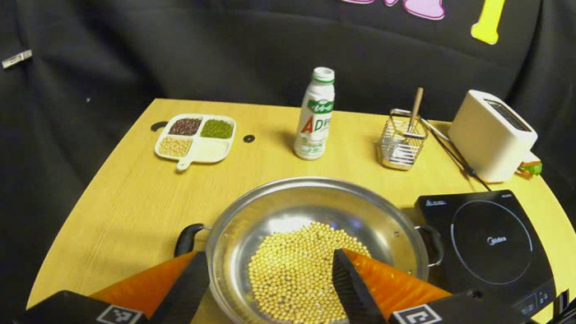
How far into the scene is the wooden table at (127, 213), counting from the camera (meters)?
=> Roughly 0.373 m.
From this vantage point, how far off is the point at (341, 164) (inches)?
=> Roughly 21.3 in.
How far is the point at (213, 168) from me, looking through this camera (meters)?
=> Roughly 0.488 m.
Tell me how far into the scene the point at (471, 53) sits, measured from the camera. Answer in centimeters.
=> Roughly 66.4 cm.
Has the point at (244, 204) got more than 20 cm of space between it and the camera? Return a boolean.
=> True
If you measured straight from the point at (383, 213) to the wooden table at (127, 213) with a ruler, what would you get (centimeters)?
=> Roughly 40.2 cm.
